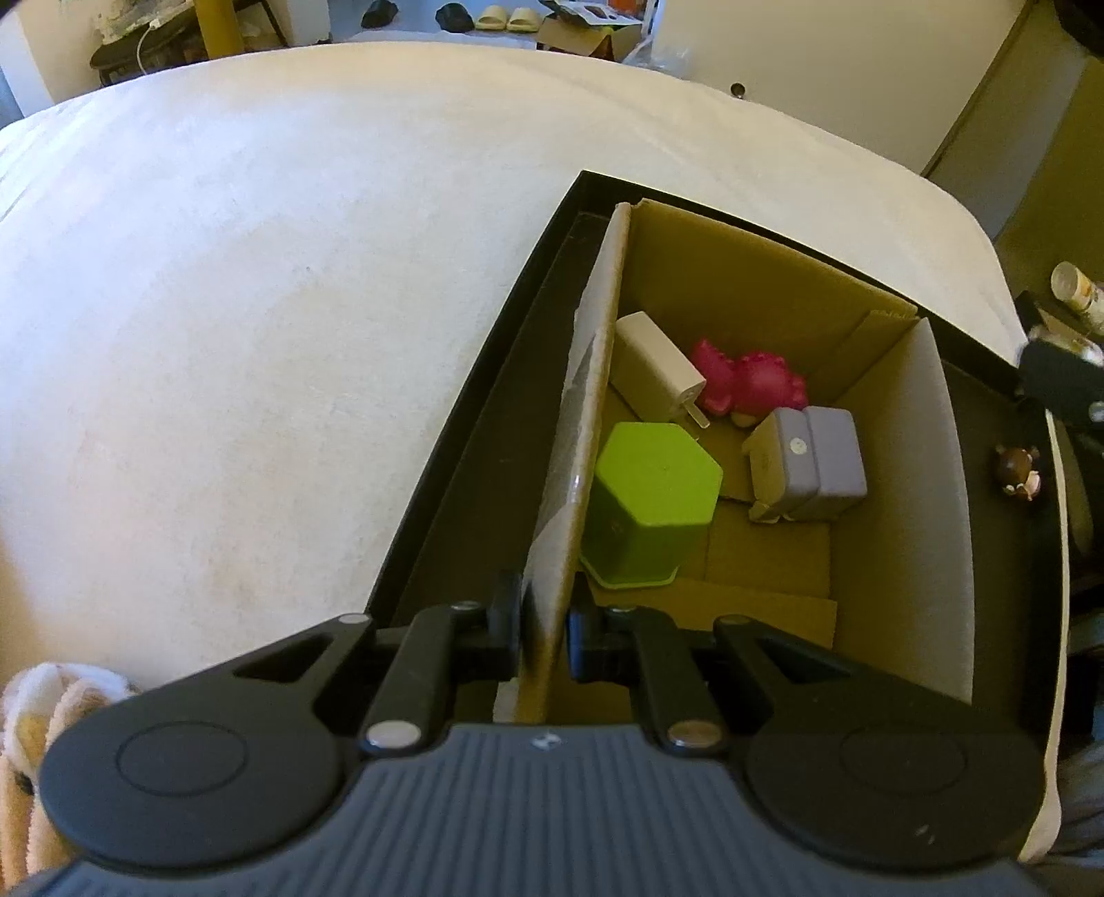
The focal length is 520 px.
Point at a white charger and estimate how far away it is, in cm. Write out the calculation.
Position in the image: (656, 363)
Opposite edges: (626, 404), (684, 354)
Size in pixels = √((684 - 626)² + (404 - 354)²) = 77 px
True size ≈ 3.4 cm
Depth = focal length · true size / size in pixels = 520 · 3.4 / 77 = 23.0 cm
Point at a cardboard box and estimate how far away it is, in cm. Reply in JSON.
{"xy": [587, 387], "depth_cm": 14.3}
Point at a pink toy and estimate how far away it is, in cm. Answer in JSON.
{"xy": [753, 383], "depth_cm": 21.5}
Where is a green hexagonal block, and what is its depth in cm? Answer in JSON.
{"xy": [649, 484], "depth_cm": 16.8}
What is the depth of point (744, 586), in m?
0.208
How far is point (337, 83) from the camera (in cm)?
36.8
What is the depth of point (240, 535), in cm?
21.1
